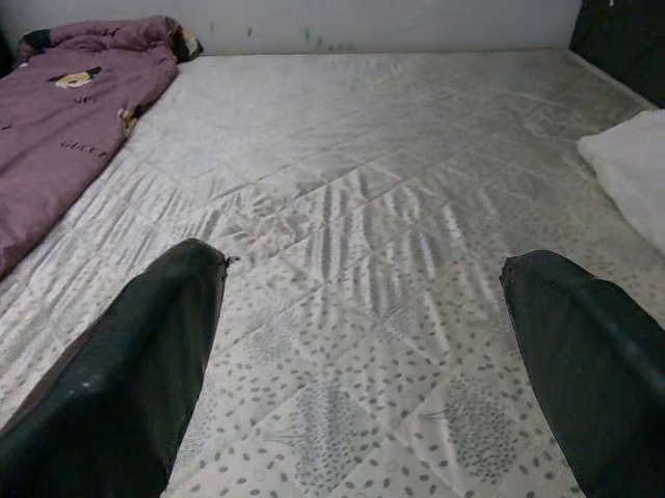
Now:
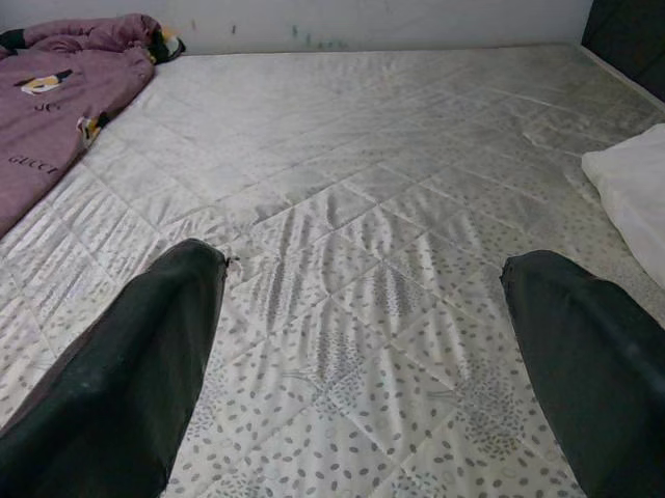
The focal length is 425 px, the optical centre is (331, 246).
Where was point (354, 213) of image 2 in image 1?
[384, 188]
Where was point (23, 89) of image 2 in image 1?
[58, 84]
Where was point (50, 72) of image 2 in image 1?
[80, 68]
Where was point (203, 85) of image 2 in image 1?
[226, 82]
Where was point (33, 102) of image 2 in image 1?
[70, 95]
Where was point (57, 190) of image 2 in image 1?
[108, 171]
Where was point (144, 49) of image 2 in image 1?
[168, 49]
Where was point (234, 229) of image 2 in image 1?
[278, 202]
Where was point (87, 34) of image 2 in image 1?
[112, 35]
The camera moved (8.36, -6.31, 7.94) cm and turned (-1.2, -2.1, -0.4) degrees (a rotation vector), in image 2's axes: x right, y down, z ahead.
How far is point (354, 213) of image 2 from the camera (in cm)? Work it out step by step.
Match in image 1: (384, 188)
Lens distortion: small
Corrected for the turn = (384, 188) rotated by (1.2, 2.1, 0.4) degrees = (401, 179)
Parallax in x = 401 - 354 = 47 px
Pixels from centre = 401 - 331 = 70 px
Depth = (focal length × move right - pixels from centre × move ahead) / parallax = (425 × 8.36 - 70 × 7.94) / 47 = (3553 - 555.8) / 47 = 2997.2 / 47 = 63.8 cm
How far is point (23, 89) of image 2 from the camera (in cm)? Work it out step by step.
Match in image 1: (58, 84)
Lens distortion: small
Corrected for the turn = (58, 84) rotated by (1.2, 2.1, 0.4) degrees = (79, 76)
Parallax in x = 79 - 23 = 56 px
Pixels from centre = 79 - 331 = -252 px
Depth = (focal length × move right - pixels from centre × move ahead) / parallax = (425 × 8.36 - (-252) × 7.94) / 56 = (3553 - (-2000.88)) / 56 = 5553.88 / 56 = 99.2 cm
